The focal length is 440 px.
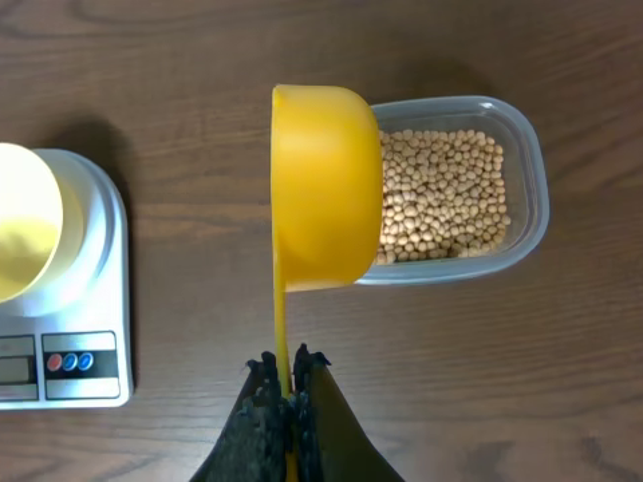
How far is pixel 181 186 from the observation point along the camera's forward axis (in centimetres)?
37.2

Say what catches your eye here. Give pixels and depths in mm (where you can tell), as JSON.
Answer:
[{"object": "scoop", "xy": [323, 188]}, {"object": "tub", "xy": [528, 174], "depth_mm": 288}]

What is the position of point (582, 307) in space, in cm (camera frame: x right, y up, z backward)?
(19.2, -4.9, -34.4)

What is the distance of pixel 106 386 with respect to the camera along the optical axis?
335 mm

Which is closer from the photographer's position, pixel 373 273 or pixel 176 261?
pixel 373 273

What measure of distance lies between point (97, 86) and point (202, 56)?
0.106 m

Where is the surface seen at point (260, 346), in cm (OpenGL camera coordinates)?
(-5.0, -8.5, -35.0)

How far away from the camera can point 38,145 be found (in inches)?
15.11

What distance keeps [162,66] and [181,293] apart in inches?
8.34

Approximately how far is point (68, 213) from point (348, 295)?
221 mm

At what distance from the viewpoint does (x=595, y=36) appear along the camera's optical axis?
1.226 feet

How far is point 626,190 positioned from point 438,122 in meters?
0.163

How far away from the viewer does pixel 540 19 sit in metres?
0.378

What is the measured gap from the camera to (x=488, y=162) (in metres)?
0.320

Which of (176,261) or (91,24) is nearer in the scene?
(176,261)

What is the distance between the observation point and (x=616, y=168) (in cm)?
35.8

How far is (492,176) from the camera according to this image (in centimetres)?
32.0

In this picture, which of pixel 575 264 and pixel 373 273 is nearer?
pixel 373 273
